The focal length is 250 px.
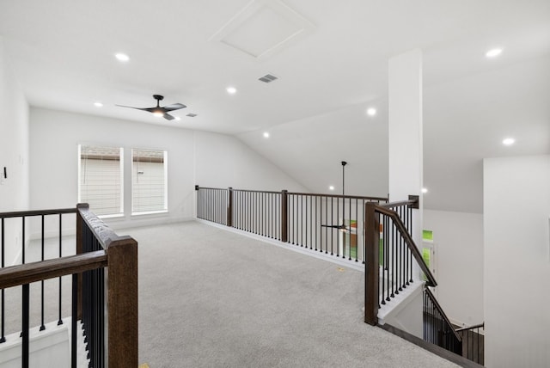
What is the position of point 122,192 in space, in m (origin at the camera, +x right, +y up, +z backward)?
(-3.82, -0.20, -6.38)

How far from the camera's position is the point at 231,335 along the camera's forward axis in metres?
2.13

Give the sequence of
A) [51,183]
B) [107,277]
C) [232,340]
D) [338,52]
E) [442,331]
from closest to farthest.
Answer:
[107,277] < [232,340] < [338,52] < [442,331] < [51,183]

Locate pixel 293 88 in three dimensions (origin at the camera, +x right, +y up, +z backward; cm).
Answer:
(32, 163, -438)

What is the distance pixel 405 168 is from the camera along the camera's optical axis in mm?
3133

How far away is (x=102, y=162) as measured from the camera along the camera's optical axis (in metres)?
6.18

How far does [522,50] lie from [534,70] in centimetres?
60

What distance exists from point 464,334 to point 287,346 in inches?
296

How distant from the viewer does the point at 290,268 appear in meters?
3.67

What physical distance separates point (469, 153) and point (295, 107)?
3.69m

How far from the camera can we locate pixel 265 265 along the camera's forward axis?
3797 mm

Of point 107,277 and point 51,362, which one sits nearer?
point 107,277

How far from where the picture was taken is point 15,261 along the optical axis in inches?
143

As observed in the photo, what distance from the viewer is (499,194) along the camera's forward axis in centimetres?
518

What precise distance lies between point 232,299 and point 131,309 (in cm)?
194

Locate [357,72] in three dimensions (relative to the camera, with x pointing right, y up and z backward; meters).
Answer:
(1.19, 1.62, -3.70)

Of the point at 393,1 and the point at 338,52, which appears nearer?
the point at 393,1

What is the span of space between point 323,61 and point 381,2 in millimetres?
1140

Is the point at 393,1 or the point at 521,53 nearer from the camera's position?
the point at 393,1

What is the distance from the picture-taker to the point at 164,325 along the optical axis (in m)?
2.27

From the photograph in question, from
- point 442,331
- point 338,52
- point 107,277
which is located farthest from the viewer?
point 442,331

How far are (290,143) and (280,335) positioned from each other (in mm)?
6211

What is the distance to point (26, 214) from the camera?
208 centimetres
